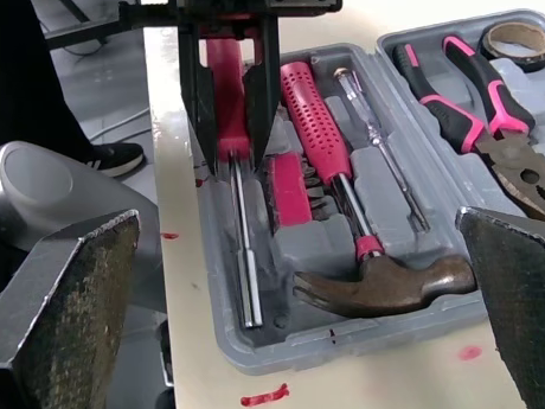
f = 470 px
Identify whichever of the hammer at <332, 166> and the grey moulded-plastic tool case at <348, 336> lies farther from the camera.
It's the hammer.

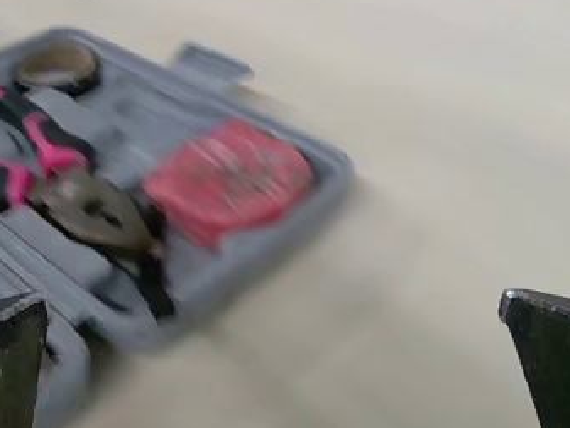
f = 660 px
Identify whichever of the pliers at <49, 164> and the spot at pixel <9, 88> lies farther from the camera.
It's the spot at pixel <9, 88>.

